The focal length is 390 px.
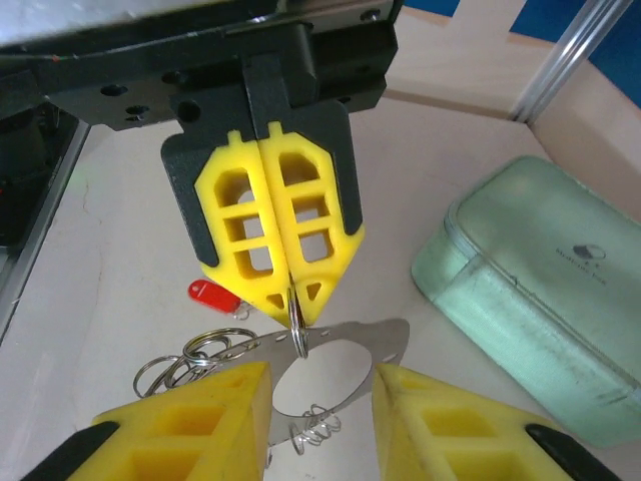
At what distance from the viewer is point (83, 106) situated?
0.109 metres

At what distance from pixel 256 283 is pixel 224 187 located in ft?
0.099

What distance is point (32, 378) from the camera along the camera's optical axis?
0.281 metres

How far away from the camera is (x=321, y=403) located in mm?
320

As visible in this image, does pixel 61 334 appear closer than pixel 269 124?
No

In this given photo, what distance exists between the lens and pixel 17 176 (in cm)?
36.0

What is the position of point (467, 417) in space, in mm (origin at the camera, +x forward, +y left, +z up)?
(71, -27, -32)

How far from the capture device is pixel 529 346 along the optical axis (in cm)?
34.6

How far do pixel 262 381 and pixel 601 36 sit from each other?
81.4 cm

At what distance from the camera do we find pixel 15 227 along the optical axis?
1.129 ft

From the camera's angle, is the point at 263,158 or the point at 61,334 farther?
the point at 61,334

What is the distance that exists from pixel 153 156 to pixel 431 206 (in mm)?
345

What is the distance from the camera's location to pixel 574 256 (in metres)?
0.384

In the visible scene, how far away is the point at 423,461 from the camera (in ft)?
0.181

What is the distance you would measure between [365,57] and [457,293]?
0.298 metres

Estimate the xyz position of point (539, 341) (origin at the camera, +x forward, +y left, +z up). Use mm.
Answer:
(337, -190, -87)

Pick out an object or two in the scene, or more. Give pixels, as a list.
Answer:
- keyring (393, 339)

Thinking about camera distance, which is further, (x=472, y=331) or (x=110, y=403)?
(x=472, y=331)
